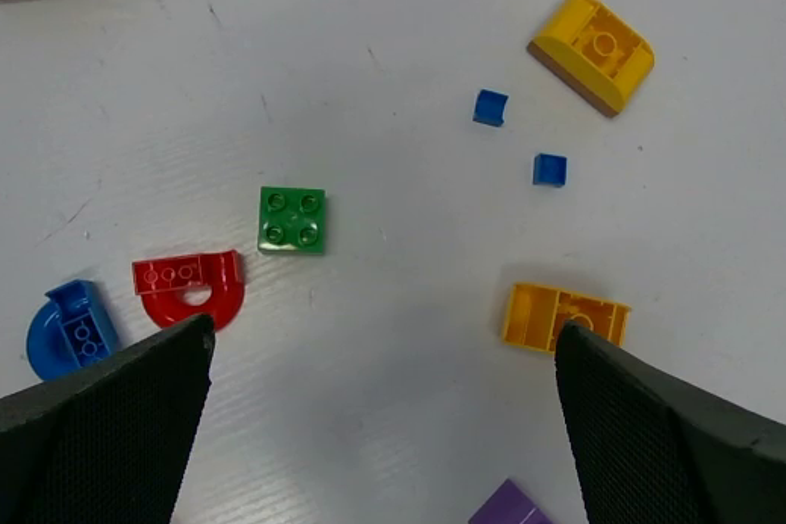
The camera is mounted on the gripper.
Suppose the fingertips of the gripper sit at the origin. Along the camera axes, x forward, y left, z up, where is the red arch, in cm?
[14.0, 10.0, 0.3]
